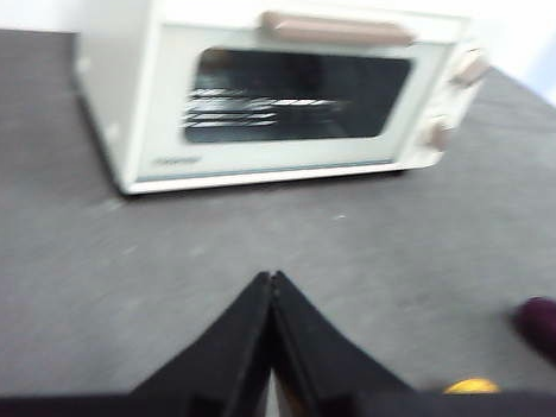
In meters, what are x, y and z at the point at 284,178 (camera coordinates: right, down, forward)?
(0.006, -0.029, 0.530)

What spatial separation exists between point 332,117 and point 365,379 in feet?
1.451

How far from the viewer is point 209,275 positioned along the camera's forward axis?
1.435 ft

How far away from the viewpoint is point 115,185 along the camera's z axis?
491 millimetres

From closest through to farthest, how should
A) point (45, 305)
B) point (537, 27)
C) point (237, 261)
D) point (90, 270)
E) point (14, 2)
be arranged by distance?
1. point (45, 305)
2. point (90, 270)
3. point (237, 261)
4. point (14, 2)
5. point (537, 27)

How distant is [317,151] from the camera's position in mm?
529

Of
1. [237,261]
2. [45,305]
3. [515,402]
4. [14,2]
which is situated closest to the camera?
[515,402]

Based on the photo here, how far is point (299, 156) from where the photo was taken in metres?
0.521

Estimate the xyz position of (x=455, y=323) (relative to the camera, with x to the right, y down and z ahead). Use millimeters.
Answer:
(153, 99, 474)

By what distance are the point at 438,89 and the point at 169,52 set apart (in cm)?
28.6

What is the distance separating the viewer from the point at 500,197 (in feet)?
2.202

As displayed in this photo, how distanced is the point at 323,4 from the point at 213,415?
1.272 ft

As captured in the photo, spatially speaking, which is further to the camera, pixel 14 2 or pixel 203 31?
pixel 14 2

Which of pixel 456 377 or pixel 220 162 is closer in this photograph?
pixel 456 377

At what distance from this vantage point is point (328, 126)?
515 millimetres

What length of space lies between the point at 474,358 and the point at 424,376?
0.056m

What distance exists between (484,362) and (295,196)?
228mm

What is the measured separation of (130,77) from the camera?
404 mm

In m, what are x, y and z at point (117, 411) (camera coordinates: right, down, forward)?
(-0.016, 0.021, 0.056)

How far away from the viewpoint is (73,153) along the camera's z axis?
510 mm

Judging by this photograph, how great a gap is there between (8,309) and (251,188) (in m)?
0.252

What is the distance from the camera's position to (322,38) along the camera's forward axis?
15.61 inches

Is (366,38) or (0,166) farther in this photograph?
(0,166)
